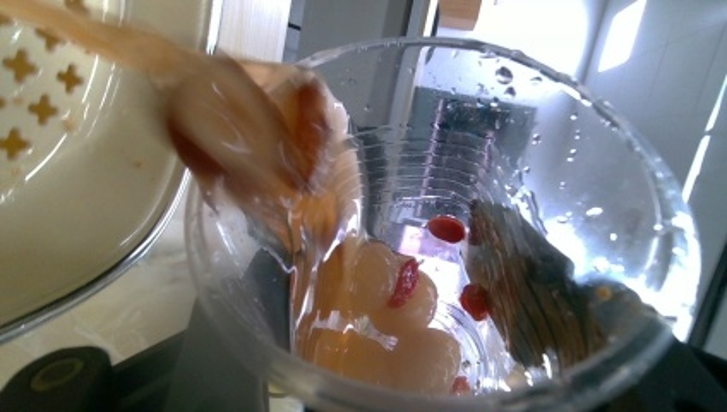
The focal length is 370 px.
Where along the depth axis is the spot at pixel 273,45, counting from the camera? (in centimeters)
Approximately 45.5 cm.
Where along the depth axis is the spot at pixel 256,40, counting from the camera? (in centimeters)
Approximately 41.5 cm.
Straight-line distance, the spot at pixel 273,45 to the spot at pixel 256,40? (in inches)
I'd say 1.7 in.
